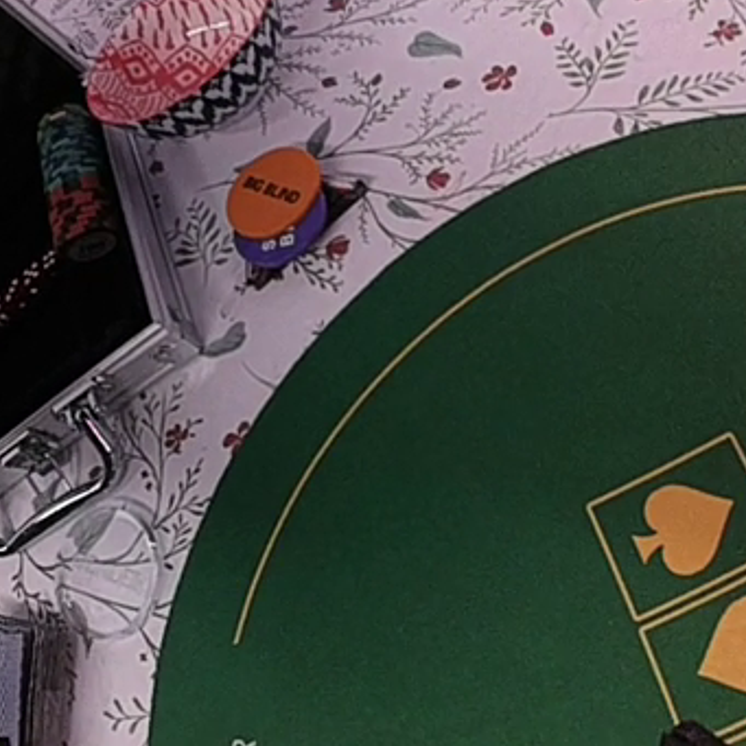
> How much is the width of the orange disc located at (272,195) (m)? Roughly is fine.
Something like 0.05 m.
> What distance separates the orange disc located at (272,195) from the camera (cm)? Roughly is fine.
The depth is 33 cm.
